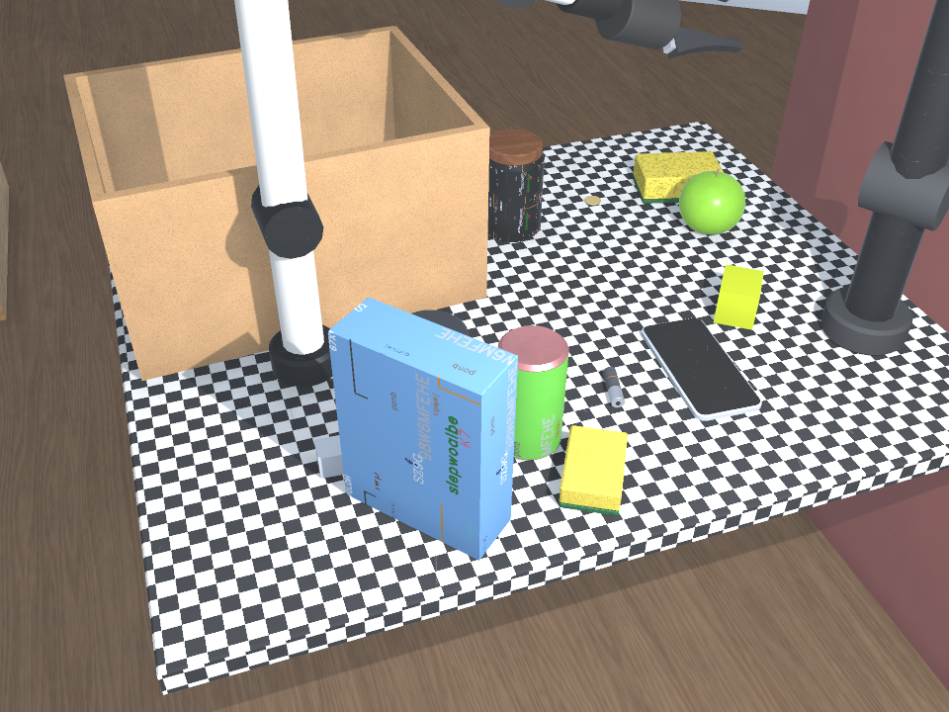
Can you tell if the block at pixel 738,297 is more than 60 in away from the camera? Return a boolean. False
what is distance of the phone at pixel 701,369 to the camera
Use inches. About 41.7 in
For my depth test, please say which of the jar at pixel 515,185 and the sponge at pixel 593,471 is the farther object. The jar
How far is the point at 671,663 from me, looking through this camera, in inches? About 60.4 in
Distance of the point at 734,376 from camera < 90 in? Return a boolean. True
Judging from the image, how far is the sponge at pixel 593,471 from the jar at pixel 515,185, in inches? About 16.9 in
